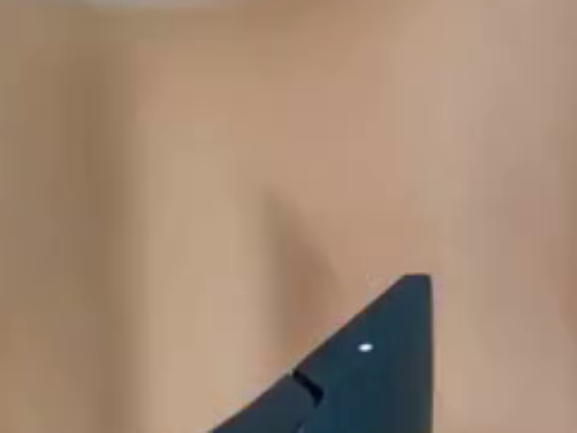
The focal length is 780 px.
Judge whether pixel (520, 51) lies more than 30 centimetres away from the camera.
Answer:
No
Find how much deeper pixel (106, 65) is than pixel (501, 180) in this image. In centimeters, please. No need to be exact. Spell it out.
Answer:
Four centimetres
Is pixel (254, 393) less than 30 centimetres away from where the picture was taken?
Answer:
Yes
Compute the depth of pixel (173, 214) in camera coordinates. In centimeters, please. No need to be exact. Spell it out.
Answer:
Twenty-two centimetres
Camera-to-pixel (144, 5) range? In centimeters, please. No need to be exact. Spell it out.
Answer:
Twenty-two centimetres
Estimate, in the real 3D scene, the distance from pixel (254, 393) to pixel (144, 5). In centimeters, please. No need to be exact. Spell it out.
Answer:
Eleven centimetres
Measure how far pixel (106, 65) and pixel (209, 211) are from each other. In centimeters, please. No need to be exact. Spell it out.
Answer:
Five centimetres
Report the depth value at pixel (209, 211). In centimeters, please. No need to be exact. Spell it out.
Answer:
Twenty-two centimetres
